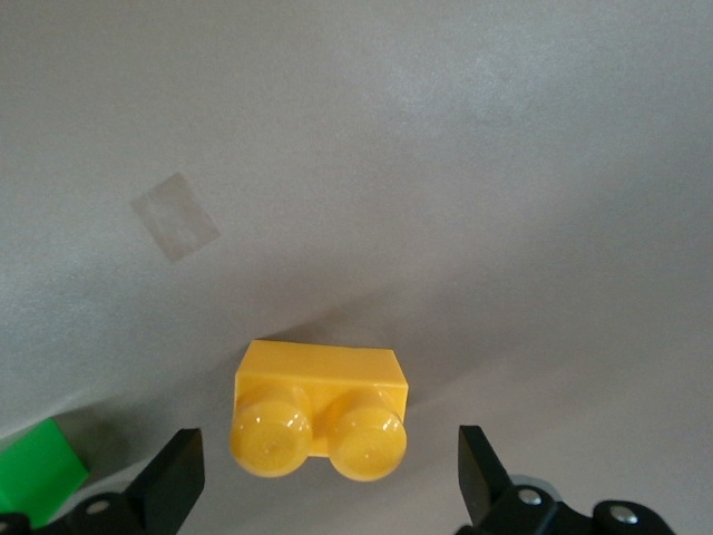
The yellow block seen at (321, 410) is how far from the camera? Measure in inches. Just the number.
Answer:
6.1
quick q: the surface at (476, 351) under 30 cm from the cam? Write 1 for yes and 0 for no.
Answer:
1
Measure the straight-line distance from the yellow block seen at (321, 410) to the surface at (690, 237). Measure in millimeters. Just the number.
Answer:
184
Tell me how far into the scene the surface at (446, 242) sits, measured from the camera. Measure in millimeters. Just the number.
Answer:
186
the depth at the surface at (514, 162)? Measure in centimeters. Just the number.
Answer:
18.4
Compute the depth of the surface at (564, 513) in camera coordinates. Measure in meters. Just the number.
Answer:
0.102
